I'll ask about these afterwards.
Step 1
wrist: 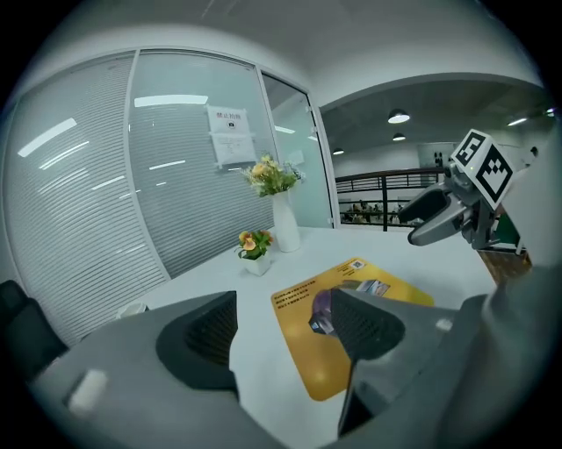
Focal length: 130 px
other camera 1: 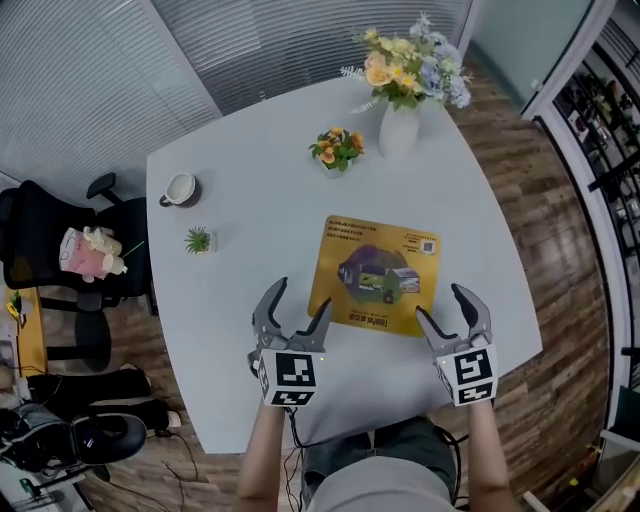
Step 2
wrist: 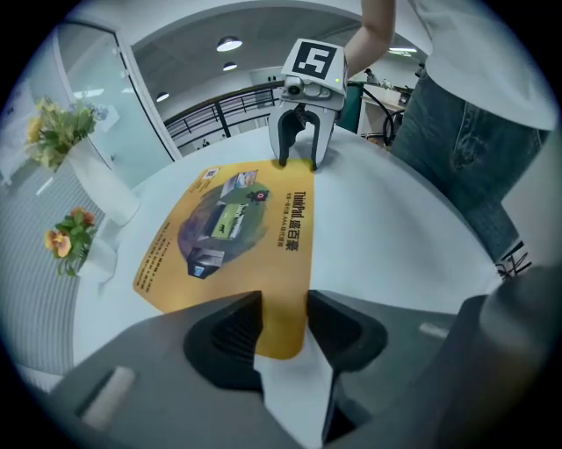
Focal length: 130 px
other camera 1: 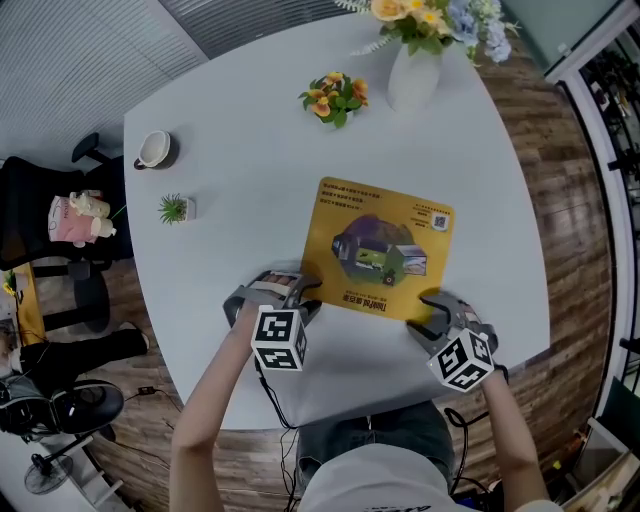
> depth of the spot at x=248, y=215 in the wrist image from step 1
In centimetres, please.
That's 94.8 centimeters.
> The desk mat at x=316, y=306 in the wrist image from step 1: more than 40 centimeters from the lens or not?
no
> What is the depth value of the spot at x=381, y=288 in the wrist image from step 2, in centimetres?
That's 10.0 centimeters.
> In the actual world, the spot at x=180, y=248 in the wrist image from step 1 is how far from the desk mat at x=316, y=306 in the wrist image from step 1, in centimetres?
77.2 centimeters or so.
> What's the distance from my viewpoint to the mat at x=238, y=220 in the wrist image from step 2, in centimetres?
Close to 16.6 centimeters.
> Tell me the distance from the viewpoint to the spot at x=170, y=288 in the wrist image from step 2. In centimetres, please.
12.0 centimeters.
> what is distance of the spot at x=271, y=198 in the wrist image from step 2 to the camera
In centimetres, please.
18.2 centimeters.
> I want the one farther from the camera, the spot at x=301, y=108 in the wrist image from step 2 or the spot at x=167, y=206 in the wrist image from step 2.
I'd go with the spot at x=167, y=206 in the wrist image from step 2.
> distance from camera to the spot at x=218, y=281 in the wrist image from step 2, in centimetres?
About 12.2 centimeters from the camera.
